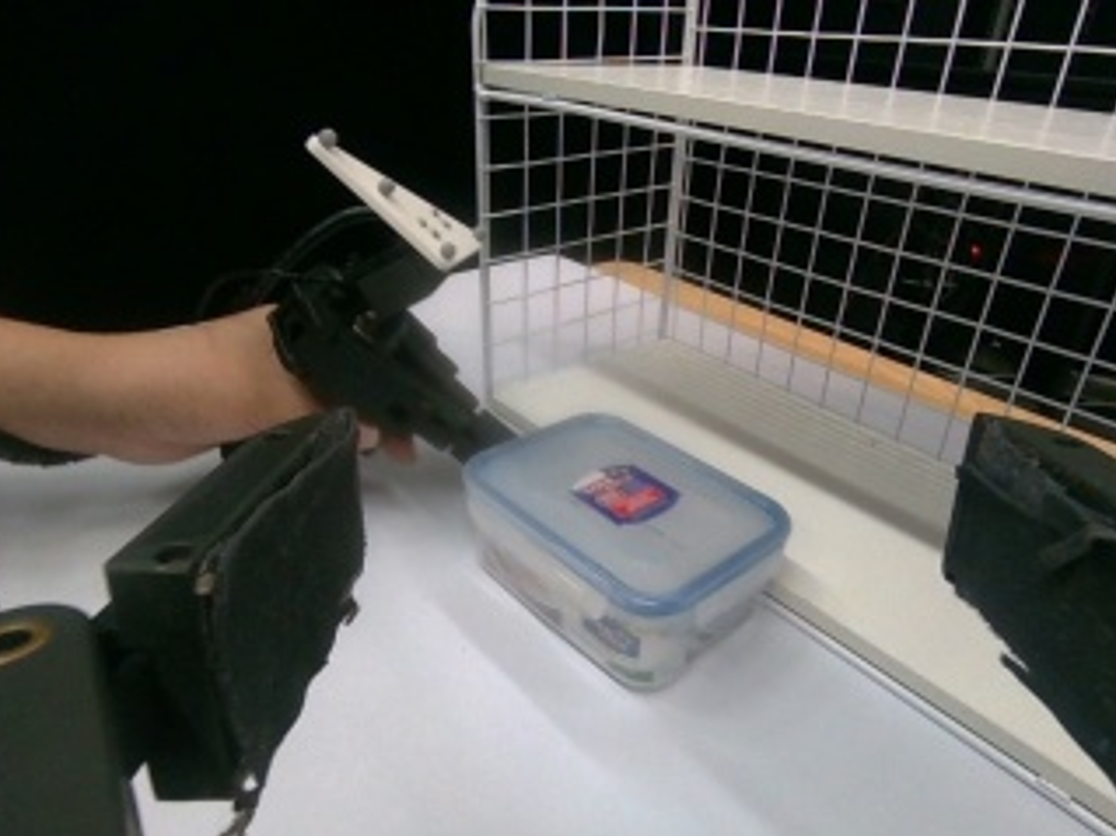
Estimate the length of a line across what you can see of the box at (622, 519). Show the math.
Real span: about 9.2 cm
Endpoints: (544, 616), (676, 453)
Span in pixels = sqrt((676 - 544)^2 + (616 - 453)^2) = 210 px
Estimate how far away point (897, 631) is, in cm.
30.2
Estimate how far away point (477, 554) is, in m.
0.353
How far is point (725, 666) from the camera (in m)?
0.302
